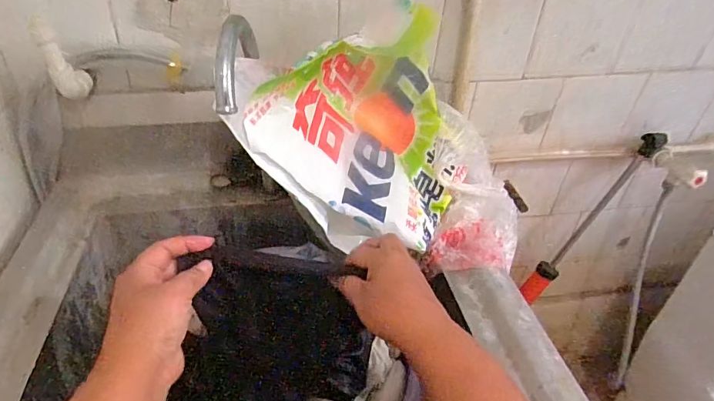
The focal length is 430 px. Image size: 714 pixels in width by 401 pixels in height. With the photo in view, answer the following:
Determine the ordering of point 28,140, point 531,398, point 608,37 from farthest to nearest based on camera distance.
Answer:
point 608,37
point 28,140
point 531,398

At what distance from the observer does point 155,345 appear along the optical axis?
31.5 centimetres

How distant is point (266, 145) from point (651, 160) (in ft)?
2.229

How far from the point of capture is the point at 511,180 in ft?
2.729

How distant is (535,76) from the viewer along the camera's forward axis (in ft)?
2.343

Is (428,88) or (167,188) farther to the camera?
(167,188)

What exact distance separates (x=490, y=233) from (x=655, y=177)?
18.86 inches

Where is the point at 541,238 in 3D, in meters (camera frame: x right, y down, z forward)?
(0.382, 0.081, 0.936)

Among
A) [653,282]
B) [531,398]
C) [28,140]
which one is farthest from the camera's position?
[653,282]

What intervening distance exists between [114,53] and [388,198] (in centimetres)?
42.2

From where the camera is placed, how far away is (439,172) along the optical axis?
57.1 centimetres

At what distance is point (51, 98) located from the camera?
1.860 ft

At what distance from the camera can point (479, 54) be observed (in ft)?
2.218

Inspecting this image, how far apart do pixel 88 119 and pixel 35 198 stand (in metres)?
0.140

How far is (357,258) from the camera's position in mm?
426

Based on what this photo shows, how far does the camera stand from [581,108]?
2.493 ft

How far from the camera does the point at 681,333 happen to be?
0.870 metres

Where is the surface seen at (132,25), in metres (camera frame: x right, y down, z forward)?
(-0.301, -0.235, 0.566)

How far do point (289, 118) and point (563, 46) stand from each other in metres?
0.454

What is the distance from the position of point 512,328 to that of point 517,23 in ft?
1.452

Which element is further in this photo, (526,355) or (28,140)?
(28,140)

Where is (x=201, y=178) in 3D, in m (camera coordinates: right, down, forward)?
(-0.234, -0.032, 0.638)

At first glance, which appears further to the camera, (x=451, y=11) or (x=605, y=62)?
(x=605, y=62)
